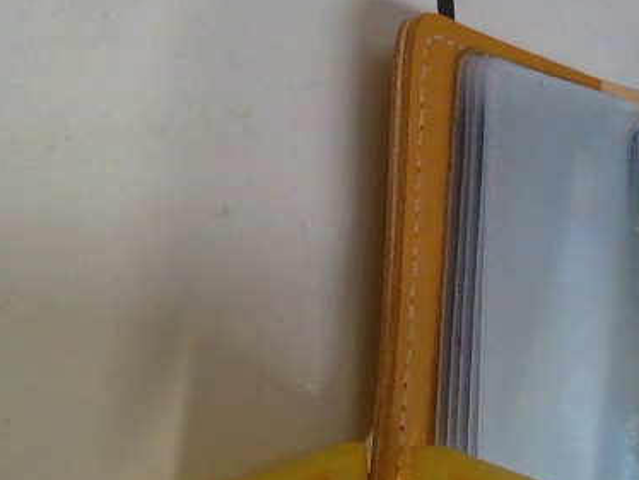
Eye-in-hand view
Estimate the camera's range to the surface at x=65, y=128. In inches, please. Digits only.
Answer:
2.9
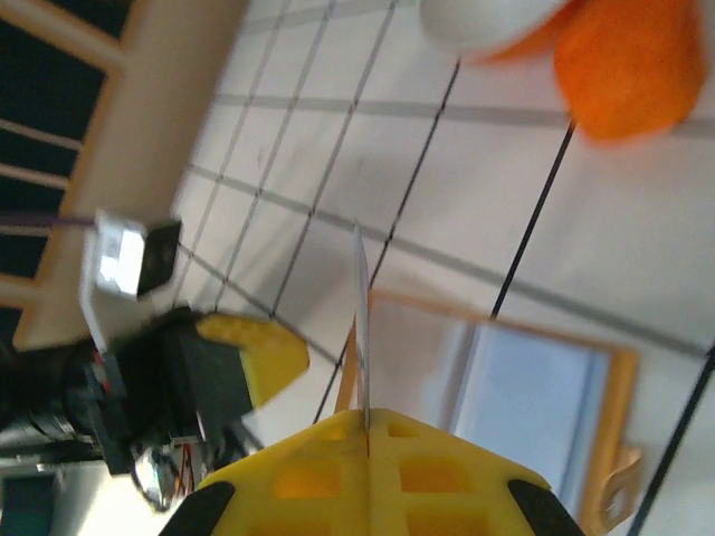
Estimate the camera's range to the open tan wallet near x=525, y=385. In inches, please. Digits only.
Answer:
8.9
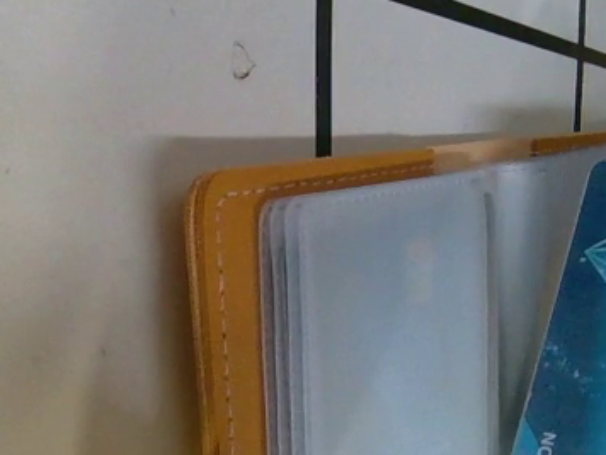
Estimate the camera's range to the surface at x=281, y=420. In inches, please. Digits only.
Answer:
3.7
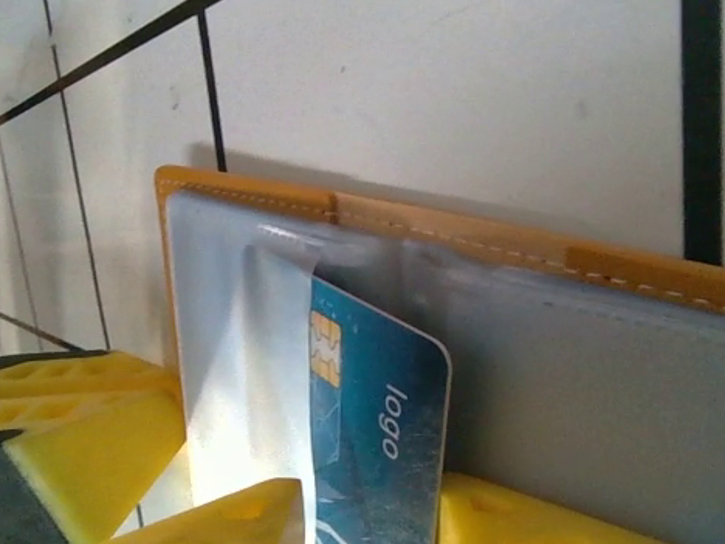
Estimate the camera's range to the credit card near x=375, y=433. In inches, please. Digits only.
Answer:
3.5
